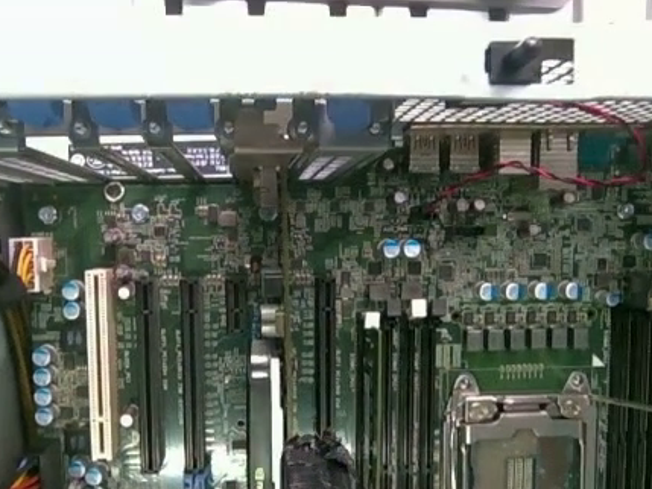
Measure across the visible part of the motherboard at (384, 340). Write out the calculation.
True size ~ 27.3 cm
Endpoints: (34, 342), (610, 340)
Apparent size = sqrt((610 - 34)**2 + (342 - 340)**2) = 576 px
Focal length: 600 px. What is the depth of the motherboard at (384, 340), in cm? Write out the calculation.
Distance from the camera = focal length * true size / apparent size = 600 * 27.3 / 576 = 28.4 cm
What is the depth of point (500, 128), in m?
0.246
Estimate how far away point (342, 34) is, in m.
0.125
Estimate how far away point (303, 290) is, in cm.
27.8
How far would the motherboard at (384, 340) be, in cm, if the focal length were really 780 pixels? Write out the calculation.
Distance from the camera = focal length * true size / apparent size = 780 * 27.3 / 576 = 37.0 cm
